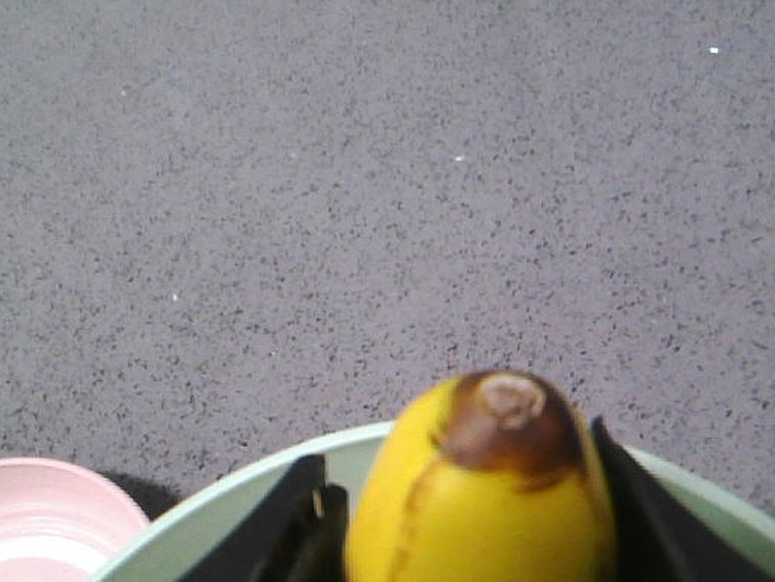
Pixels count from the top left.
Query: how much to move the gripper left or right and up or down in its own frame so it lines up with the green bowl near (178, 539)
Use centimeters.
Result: 6.3 centimeters to the left, 3.7 centimeters down
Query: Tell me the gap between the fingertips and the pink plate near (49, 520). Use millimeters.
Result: 225 millimeters
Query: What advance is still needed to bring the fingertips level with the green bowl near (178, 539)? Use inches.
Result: 1.5 inches
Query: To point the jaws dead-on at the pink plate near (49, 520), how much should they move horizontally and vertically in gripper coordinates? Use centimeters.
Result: 15.1 centimeters to the left, 10.1 centimeters down
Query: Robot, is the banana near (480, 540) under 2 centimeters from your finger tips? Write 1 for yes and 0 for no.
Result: 0
